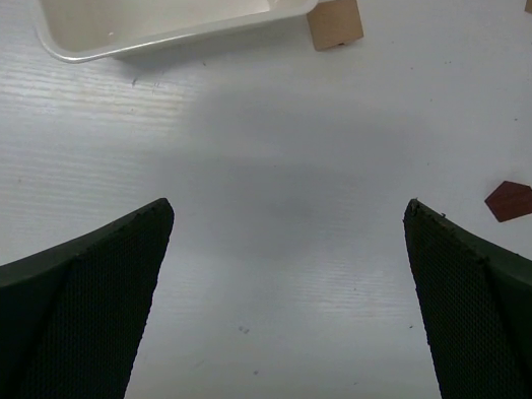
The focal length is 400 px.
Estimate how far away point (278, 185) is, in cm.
31.7
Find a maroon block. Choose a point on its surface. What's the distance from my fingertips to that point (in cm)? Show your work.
Where the fingertips would meet: pixel (285, 205), depth ≈ 14.9 cm
Maroon block: pixel (515, 200), depth ≈ 35.7 cm
Forward = object depth − fingertip depth = 35.7 − 14.9 = 20.8 cm
Right of the fingertips ≈ 19.8 cm
Down from the fingertips ≈ 1.9 cm
Total distance = √(forward² + right² + down²) = √(20.8² + 19.8² + 1.9²) = 28.8 cm
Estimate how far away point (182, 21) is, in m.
0.284
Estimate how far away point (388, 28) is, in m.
0.325
